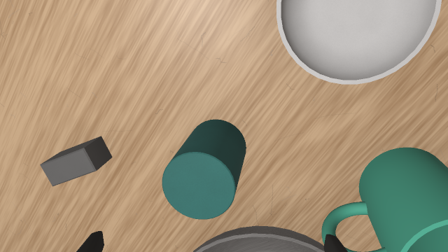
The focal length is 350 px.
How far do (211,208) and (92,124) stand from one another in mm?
147

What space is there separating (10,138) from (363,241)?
340 mm

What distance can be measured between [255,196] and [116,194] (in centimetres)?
13.3

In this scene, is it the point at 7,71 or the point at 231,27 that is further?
the point at 7,71

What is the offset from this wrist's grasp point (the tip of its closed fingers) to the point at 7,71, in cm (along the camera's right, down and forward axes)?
(-19.0, -8.4, 20.0)

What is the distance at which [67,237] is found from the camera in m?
0.357

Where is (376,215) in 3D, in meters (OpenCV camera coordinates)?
(0.104, 0.062, 0.238)

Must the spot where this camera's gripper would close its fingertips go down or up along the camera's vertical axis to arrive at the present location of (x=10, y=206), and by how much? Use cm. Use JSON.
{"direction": "down", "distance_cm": 4.7}

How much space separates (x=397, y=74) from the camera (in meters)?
0.259

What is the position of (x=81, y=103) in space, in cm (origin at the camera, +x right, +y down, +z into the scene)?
(-12.6, -2.0, 30.7)

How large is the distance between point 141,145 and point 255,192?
0.361 ft

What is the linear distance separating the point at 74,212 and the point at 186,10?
227 mm

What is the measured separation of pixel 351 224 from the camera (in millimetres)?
302

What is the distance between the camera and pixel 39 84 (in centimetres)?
30.8

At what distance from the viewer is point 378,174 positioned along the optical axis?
0.851ft

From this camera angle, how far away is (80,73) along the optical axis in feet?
0.980

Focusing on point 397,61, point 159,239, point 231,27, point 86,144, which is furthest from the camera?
point 159,239

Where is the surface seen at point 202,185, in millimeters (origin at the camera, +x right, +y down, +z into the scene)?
(-14, 39, 229)

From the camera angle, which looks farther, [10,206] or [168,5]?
[10,206]

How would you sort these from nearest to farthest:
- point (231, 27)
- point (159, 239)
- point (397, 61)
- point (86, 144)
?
point (397, 61)
point (231, 27)
point (86, 144)
point (159, 239)

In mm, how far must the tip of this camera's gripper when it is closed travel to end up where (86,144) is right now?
220

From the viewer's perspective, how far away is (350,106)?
0.271 meters

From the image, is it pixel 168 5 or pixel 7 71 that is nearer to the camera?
pixel 168 5

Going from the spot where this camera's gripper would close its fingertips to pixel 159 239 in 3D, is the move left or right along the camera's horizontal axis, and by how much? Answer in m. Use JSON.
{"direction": "left", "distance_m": 0.060}

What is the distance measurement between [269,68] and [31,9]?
20.3 cm

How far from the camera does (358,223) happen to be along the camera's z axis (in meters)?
0.301

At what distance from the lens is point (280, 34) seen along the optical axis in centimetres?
23.4
